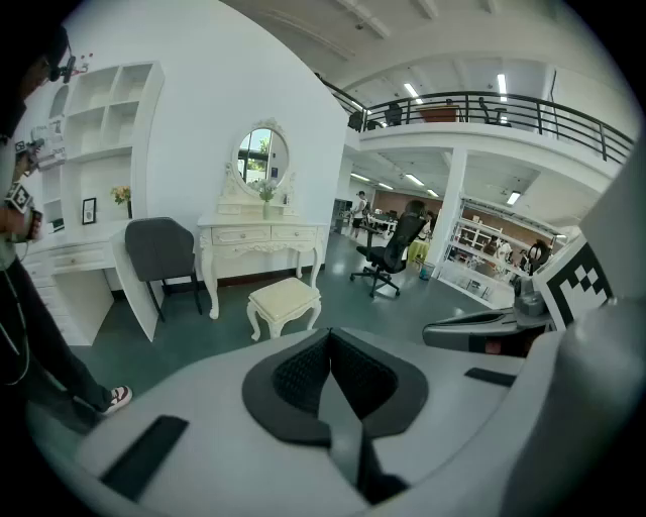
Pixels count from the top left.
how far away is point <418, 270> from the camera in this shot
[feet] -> 8.9ft or so.
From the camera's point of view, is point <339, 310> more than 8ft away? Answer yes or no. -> No
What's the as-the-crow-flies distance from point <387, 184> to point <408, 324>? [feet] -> It comes to 17.7ft.
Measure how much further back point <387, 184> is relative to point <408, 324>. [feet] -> Depth difference is 12.8ft.
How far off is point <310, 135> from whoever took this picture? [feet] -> That's 4.2ft.
